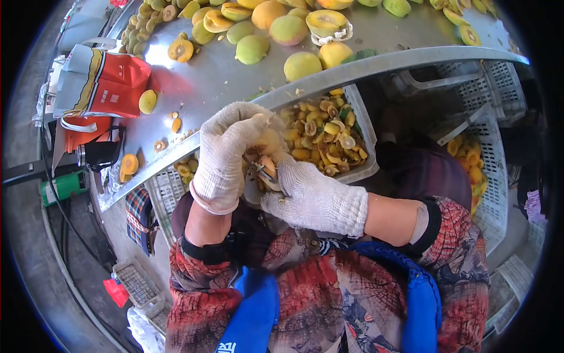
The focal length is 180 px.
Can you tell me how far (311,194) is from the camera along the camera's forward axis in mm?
175

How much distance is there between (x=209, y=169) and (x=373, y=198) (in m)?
0.167

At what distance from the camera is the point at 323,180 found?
185mm

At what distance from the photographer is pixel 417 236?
0.141m

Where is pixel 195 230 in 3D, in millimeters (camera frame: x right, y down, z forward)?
(-98, 66, 191)

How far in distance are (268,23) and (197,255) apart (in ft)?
1.275

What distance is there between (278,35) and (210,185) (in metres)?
0.255

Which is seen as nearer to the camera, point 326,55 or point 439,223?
point 439,223

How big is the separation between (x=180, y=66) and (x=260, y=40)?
0.230 meters

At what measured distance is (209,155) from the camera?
0.156m

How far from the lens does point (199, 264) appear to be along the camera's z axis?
19.8cm

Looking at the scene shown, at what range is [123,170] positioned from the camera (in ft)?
1.275

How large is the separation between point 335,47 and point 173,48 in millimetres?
343

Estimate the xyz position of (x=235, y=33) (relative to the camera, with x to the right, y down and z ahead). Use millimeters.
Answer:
(-82, -272, 260)

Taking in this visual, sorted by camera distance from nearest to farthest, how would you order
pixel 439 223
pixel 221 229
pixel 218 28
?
pixel 439 223, pixel 221 229, pixel 218 28

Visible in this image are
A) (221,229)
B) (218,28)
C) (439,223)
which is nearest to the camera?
(439,223)

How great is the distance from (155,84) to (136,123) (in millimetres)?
137

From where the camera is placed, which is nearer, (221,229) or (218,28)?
(221,229)

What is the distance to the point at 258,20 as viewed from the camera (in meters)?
0.243

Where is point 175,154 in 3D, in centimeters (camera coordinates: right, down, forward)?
(-19.3, -3.9, 29.8)

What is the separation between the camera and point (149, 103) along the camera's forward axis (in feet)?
1.161

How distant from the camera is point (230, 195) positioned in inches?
7.00
